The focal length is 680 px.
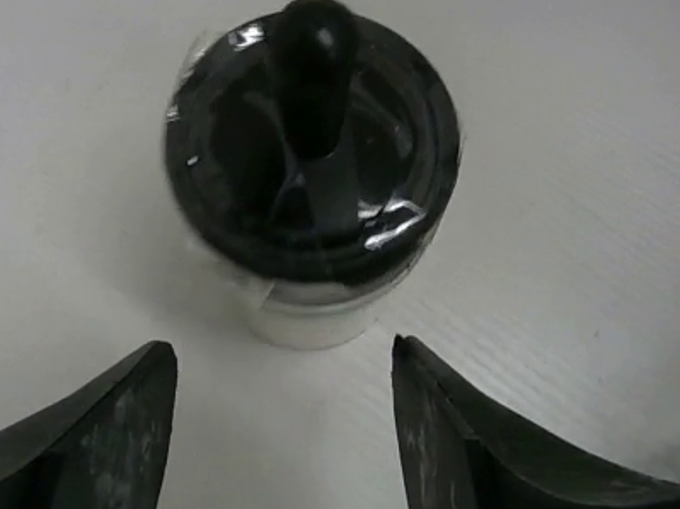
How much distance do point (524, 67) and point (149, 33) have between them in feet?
0.481

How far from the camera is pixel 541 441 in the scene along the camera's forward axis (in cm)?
8.9

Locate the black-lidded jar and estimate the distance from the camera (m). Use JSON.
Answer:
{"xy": [312, 179], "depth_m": 0.132}

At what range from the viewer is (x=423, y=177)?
13.3 cm

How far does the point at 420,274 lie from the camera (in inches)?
9.60

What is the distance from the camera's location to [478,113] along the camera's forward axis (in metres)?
0.260

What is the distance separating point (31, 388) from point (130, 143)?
95 mm

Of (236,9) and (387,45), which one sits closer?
(387,45)

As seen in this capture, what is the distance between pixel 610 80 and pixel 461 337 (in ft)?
0.389

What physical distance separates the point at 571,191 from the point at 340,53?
176mm

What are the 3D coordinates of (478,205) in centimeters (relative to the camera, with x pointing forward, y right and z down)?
(25.1, 5.1, -1.8)

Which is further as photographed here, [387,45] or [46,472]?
[387,45]

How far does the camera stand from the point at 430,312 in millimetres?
241

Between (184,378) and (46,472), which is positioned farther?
(184,378)

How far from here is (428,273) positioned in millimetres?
244

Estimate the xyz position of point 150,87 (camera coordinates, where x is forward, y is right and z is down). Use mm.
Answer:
(255, -72, -64)

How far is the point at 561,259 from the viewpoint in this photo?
24.8 centimetres

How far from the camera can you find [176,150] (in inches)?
5.34
